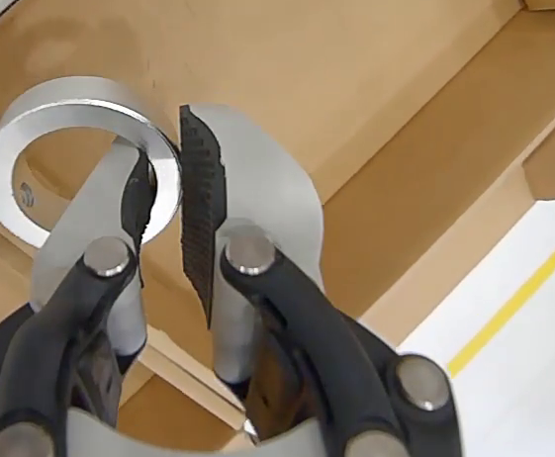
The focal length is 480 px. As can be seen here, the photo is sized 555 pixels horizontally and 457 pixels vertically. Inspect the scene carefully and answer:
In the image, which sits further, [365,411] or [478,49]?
[478,49]

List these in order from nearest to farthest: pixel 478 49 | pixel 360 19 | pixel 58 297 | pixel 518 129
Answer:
1. pixel 58 297
2. pixel 360 19
3. pixel 518 129
4. pixel 478 49

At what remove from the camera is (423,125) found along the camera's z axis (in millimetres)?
312

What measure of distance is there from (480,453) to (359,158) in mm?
2286

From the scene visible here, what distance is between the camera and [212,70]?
23.0 centimetres

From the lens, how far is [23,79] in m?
0.19

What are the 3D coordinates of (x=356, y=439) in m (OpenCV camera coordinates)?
(0.010, 0.028, 0.072)

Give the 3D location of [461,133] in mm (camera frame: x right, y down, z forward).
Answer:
(110, -58, 298)

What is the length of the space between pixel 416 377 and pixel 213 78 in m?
0.19

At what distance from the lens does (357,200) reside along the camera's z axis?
305 mm

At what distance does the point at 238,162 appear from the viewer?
0.10m

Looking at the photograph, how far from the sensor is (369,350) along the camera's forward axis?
81 mm

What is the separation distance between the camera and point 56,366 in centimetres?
7.0

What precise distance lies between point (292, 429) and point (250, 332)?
0.02 meters

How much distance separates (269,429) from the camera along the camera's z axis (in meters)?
0.09

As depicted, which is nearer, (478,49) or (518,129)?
(518,129)

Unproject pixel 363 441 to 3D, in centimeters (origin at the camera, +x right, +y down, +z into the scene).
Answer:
(1.1, 2.9, 7.2)

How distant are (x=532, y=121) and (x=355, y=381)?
0.26m

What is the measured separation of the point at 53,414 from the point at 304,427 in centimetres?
3.5

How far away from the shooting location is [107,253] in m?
0.08

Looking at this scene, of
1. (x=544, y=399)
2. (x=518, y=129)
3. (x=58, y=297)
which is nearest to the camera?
(x=58, y=297)

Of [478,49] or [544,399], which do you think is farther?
[544,399]

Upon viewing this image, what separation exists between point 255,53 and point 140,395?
216 millimetres
